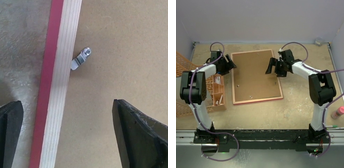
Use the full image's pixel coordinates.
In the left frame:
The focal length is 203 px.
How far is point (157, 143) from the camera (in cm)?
7.5
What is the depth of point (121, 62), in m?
0.199
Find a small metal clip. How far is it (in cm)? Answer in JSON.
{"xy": [81, 58], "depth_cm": 17.0}
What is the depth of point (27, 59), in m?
0.154
